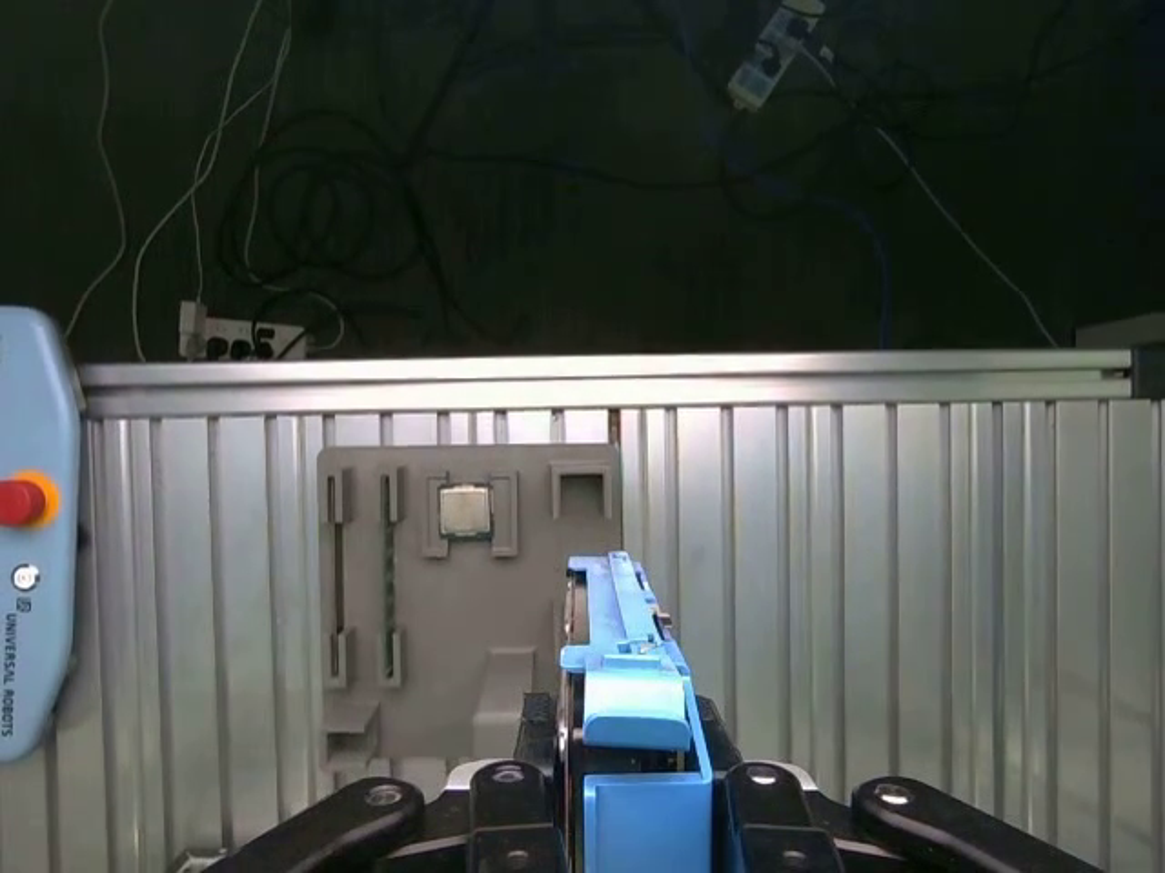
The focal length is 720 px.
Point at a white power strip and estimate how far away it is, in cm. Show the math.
Location: (208, 337)
Endpoints: (178, 329), (298, 335)
Size in the image = √((298 − 178)² + (335 − 329)²) = 120 px
Actual size ≈ 20.8 cm
Distance = focal length × actual size / size in the image = 720 × 20.8 / 120 = 124.8 cm
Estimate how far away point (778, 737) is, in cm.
51.6
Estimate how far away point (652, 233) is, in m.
1.334
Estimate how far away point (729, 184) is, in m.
1.336
